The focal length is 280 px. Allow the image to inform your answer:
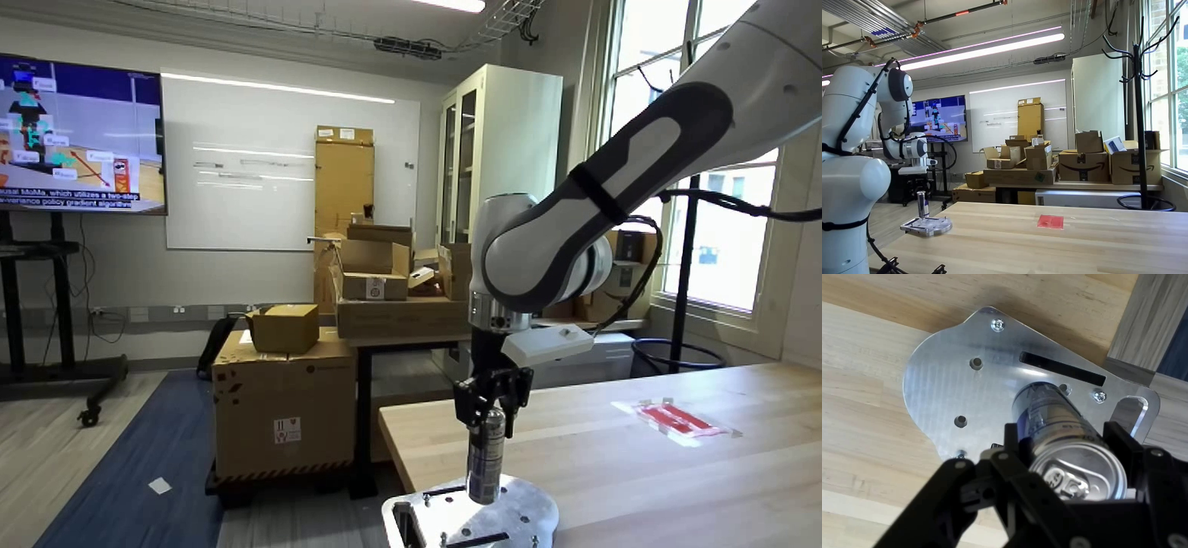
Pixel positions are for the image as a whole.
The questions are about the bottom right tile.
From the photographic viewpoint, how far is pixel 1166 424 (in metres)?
1.128

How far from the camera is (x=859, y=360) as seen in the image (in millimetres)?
309

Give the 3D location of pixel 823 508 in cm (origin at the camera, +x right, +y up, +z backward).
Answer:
(-23.7, -12.8, -37.2)

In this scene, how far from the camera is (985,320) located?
0.282 m

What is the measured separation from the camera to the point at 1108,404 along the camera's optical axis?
31.5cm

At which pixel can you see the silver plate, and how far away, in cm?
[942,384], 30.5 cm

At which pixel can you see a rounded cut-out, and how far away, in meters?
(1124, 413), 0.321 meters

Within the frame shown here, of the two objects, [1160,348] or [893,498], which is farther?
[1160,348]

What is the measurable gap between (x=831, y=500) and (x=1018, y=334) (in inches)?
12.52

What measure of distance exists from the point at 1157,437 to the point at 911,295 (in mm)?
1152

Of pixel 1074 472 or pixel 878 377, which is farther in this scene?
pixel 878 377

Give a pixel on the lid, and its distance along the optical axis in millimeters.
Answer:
(1098, 467), 130 millimeters

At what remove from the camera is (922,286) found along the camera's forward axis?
0.284 meters

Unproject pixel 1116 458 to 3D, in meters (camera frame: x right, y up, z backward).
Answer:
(0.053, -0.022, -0.131)

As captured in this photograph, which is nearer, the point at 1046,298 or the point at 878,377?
the point at 1046,298

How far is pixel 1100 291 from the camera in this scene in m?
0.284

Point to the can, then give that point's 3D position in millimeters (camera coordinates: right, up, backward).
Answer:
(1051, 416), at (27, -3, -159)

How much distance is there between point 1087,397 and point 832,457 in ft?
1.029

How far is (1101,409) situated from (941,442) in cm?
18.9

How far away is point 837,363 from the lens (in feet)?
1.019

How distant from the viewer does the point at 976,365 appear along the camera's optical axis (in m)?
0.302
